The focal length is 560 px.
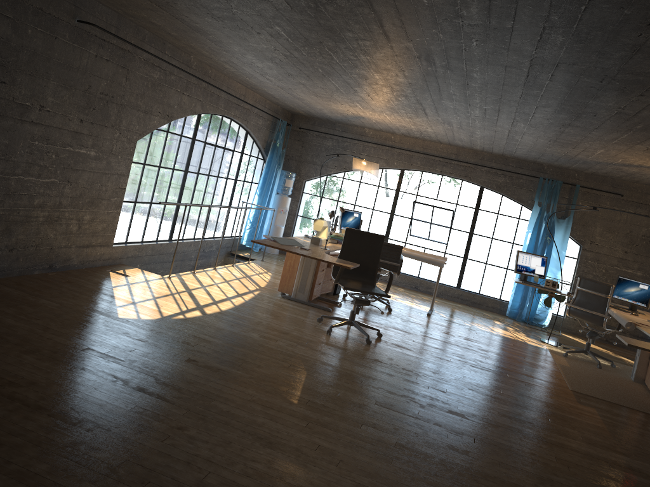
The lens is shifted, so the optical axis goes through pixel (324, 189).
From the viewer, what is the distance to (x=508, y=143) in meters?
7.68

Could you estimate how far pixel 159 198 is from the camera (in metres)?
32.8

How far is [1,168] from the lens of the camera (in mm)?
4450

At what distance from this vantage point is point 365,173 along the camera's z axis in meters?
7.72

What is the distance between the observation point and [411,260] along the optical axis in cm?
2141

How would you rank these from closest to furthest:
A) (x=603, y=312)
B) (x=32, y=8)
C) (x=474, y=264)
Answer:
1. (x=32, y=8)
2. (x=603, y=312)
3. (x=474, y=264)

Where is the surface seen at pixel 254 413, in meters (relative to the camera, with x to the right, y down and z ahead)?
(-0.41, 1.30, 3.24)

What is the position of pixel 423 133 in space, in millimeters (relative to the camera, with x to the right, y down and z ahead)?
(1524, -866, 8708)

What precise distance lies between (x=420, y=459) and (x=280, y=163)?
22.5 ft

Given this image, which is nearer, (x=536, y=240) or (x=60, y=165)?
(x=60, y=165)

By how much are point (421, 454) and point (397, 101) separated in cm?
416

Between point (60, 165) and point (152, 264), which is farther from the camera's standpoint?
point (152, 264)

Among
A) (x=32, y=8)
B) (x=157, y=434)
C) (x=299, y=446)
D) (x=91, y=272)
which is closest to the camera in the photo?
(x=157, y=434)

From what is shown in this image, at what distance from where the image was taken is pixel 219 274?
693 cm

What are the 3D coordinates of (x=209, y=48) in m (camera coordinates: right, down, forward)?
(-1.23, -1.50, 5.96)

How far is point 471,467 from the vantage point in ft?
10.5

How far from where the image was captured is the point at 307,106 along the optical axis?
8.78 metres

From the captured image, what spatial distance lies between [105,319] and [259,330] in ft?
4.33

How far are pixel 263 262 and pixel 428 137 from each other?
3.31 meters

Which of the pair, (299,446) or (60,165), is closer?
(299,446)

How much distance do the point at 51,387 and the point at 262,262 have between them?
5711mm

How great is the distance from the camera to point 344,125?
992cm

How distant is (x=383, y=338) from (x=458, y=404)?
5.05 feet
